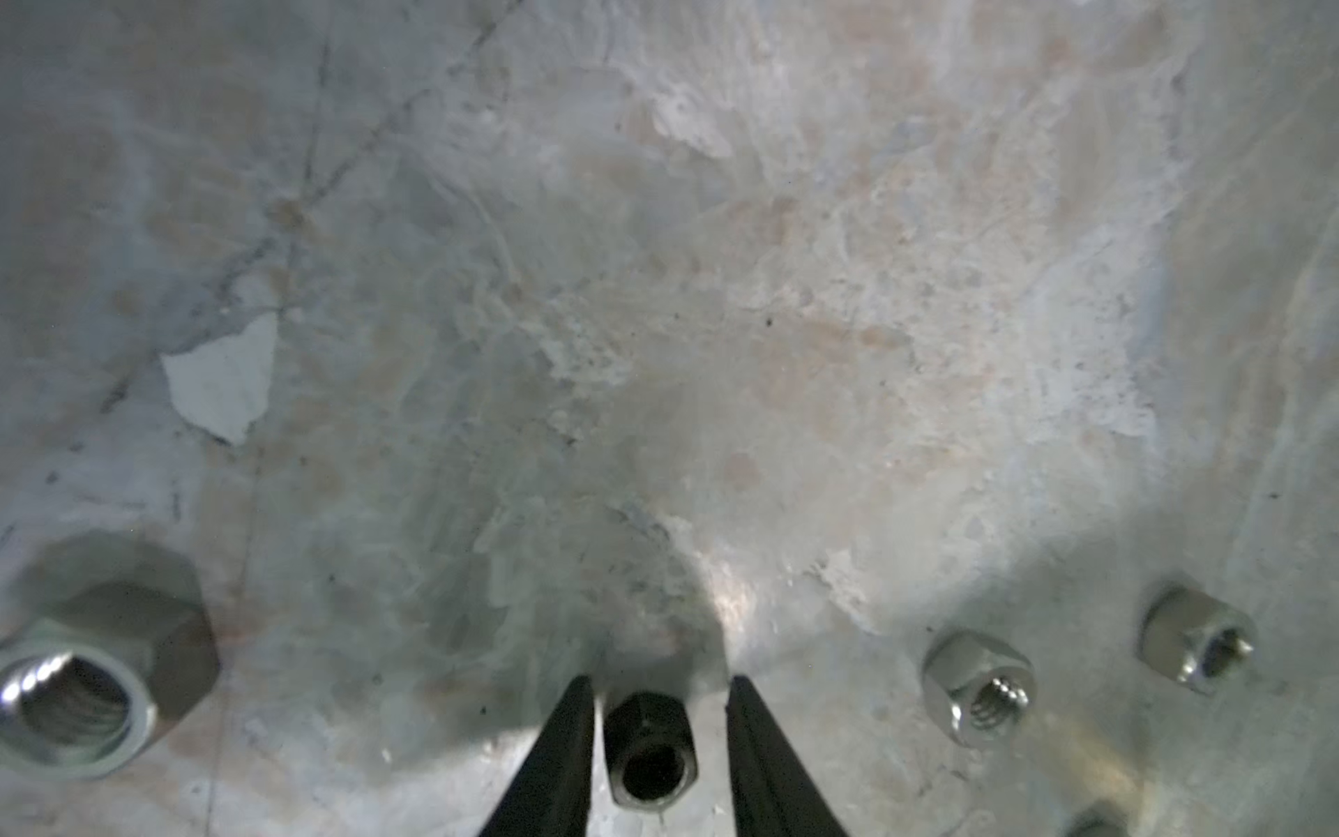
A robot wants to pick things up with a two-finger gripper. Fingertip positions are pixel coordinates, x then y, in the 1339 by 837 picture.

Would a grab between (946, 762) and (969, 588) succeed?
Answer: Yes

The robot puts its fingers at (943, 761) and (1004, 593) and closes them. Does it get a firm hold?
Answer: Yes

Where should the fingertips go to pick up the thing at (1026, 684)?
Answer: [[904, 757], [1031, 600]]

